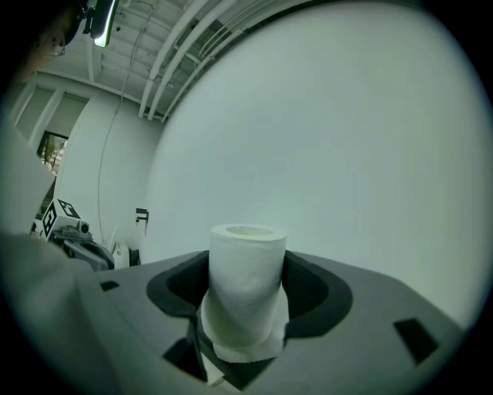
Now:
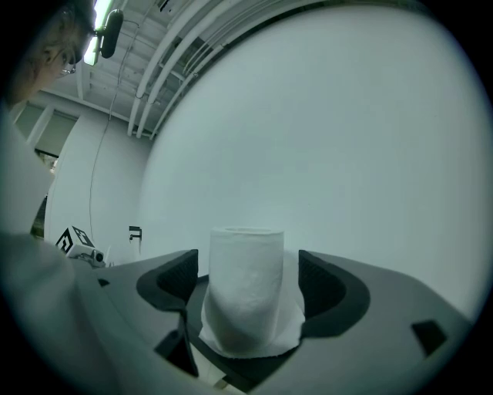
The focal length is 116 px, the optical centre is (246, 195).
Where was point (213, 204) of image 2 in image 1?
[225, 201]
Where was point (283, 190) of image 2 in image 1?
[307, 200]
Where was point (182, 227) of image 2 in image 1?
[189, 219]
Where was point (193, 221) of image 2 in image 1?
[202, 215]
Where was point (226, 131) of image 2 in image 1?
[244, 121]
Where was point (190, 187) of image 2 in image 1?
[201, 178]
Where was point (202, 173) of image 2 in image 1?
[214, 165]
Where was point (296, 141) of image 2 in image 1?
[328, 146]
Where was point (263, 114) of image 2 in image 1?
[289, 107]
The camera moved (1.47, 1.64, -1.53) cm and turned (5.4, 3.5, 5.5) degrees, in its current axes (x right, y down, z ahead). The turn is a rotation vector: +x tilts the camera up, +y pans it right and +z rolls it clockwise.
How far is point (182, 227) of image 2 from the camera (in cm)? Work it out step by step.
Match in image 1: (189, 219)
Lens distortion: too large to triangulate
Depth ~ 27.7 cm
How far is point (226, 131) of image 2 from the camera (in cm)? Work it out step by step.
Match in image 1: (244, 121)
Lens distortion: too large to triangulate
Depth ~ 24.3 cm
